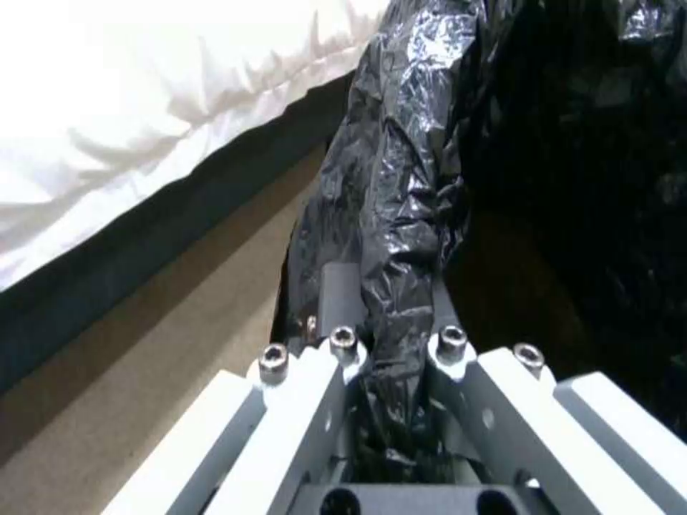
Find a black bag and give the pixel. <401, 215>
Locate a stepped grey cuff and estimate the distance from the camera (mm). I can't tell, because I don't see any stepped grey cuff.
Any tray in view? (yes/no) No.
